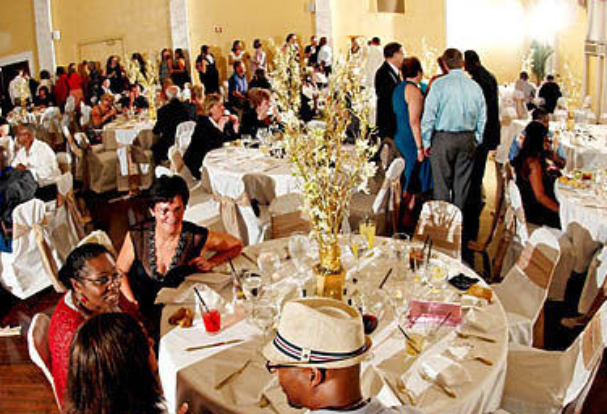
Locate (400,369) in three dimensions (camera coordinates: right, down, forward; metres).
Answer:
(0.43, 0.72, 3.04)

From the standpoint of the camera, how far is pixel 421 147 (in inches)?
191

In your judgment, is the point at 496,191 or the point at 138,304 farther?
the point at 496,191

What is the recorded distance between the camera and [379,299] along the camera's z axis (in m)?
3.57

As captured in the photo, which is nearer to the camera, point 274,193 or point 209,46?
point 209,46

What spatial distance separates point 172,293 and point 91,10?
1491 millimetres

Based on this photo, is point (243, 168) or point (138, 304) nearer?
point (138, 304)

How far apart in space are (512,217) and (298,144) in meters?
2.64

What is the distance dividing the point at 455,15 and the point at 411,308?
5.41ft

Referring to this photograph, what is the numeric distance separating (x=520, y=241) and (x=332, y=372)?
3.61 m

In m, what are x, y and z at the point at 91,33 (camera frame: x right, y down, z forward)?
(-1.08, -0.88, 3.48)

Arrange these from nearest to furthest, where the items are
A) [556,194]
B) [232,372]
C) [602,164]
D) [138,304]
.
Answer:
[232,372]
[138,304]
[602,164]
[556,194]

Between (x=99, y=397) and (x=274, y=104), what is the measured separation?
232 cm

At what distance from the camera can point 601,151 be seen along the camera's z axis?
4094 mm

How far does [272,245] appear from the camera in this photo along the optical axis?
4.19 m

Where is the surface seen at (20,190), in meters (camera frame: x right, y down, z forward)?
(-1.50, -0.09, 3.55)

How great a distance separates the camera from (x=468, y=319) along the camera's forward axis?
133 inches

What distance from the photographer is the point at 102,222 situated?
361cm

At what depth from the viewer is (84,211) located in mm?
3656

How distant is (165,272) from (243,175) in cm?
227

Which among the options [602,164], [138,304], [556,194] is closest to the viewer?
[138,304]

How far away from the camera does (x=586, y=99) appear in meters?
3.86

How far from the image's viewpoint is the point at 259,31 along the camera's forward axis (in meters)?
3.89
